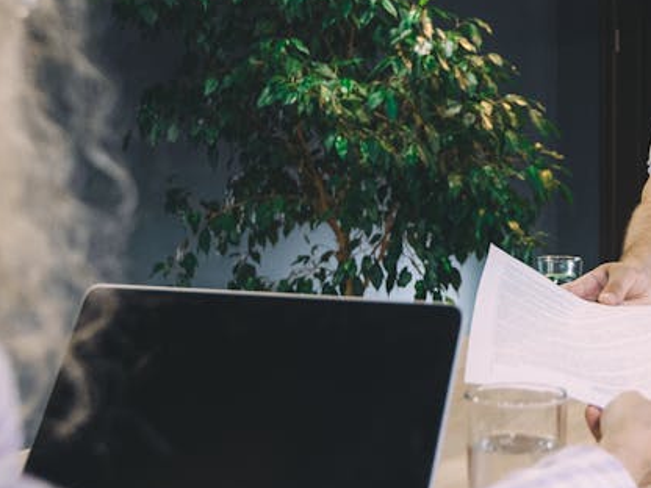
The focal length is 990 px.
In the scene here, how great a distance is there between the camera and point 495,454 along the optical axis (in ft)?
2.82

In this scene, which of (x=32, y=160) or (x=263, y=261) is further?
(x=263, y=261)

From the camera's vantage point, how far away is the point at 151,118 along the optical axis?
3.01 metres

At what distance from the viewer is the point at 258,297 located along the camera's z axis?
852mm

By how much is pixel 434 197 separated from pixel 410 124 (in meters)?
0.24

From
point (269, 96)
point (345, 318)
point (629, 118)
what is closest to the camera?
point (345, 318)

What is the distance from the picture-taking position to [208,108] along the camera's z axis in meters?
3.04

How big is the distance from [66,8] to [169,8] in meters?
0.29

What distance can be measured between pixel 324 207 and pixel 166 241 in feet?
2.01

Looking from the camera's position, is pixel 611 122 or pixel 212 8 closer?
pixel 212 8

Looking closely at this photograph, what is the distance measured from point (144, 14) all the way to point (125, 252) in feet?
2.67

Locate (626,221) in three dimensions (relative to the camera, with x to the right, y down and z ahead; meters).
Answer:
(1.55, -0.12, 5.04)

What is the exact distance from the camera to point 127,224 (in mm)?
3248

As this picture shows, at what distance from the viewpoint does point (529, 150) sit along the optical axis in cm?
324

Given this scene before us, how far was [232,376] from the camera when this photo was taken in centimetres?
84

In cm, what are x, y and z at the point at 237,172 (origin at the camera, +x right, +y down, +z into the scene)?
(-31, -25, 351)

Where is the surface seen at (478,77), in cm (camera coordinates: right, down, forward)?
(49, -54, 319)

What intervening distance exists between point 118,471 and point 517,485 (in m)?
0.43

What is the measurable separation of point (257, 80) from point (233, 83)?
0.07 metres

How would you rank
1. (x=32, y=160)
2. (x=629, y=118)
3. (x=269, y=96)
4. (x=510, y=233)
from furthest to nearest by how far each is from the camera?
(x=629, y=118) > (x=510, y=233) > (x=269, y=96) > (x=32, y=160)

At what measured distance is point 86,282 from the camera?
115 inches

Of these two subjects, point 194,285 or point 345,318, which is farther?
point 194,285

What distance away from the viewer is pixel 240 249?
359 centimetres
